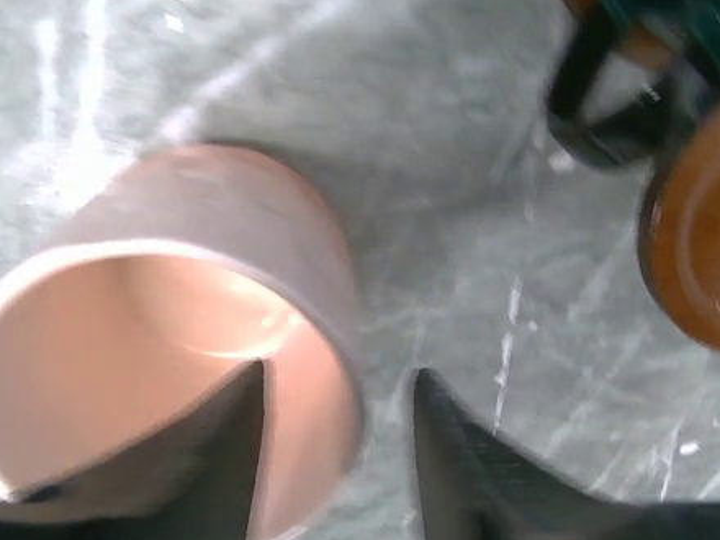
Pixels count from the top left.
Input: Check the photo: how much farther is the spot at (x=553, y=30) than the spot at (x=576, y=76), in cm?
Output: 3.0 cm
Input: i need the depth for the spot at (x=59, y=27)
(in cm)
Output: 18.4 cm
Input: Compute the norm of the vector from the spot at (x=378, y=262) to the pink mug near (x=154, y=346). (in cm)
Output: 8.2 cm
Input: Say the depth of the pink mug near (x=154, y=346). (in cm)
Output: 21.8 cm
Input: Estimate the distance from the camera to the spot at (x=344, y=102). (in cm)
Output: 19.7 cm
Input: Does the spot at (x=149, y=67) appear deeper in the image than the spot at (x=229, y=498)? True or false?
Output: true
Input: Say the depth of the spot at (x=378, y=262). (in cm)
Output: 22.0 cm
